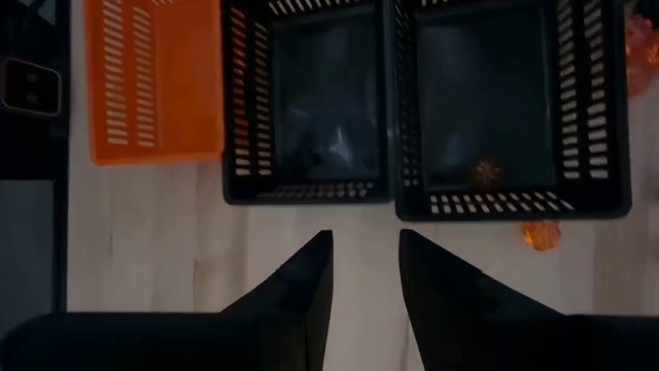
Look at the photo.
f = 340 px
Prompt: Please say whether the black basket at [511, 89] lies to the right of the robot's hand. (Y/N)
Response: Y

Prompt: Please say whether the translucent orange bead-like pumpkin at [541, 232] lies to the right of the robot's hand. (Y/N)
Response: Y

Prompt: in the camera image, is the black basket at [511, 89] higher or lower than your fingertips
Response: higher

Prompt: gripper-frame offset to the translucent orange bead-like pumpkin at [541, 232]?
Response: right: 12.0 cm, then down: 4.4 cm, then forward: 9.0 cm

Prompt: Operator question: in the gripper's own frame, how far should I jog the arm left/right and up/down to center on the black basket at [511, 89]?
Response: right: 10.7 cm, then up: 3.9 cm

